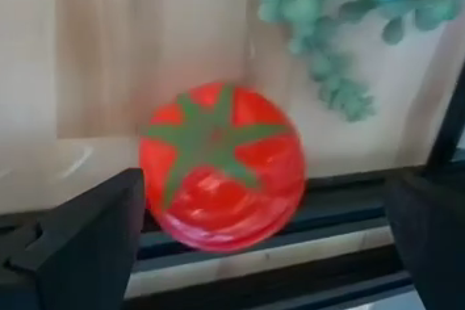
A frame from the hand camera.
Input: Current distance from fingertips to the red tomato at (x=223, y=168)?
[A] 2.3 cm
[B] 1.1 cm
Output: A
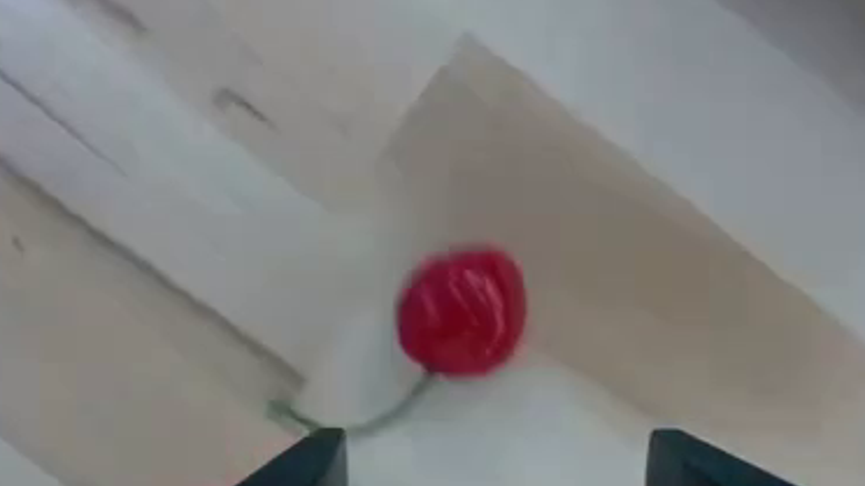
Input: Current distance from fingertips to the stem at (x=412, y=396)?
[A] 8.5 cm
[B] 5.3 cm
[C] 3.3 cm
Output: B
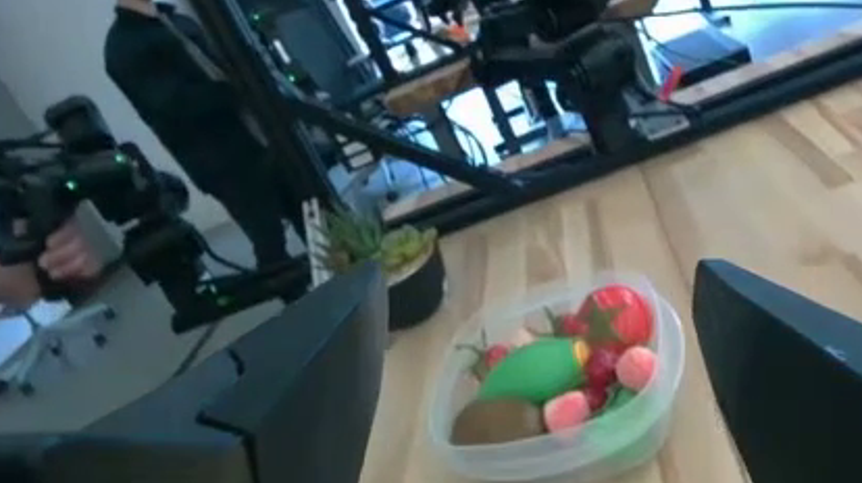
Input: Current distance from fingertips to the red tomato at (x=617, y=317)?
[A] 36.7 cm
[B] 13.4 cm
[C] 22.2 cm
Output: A
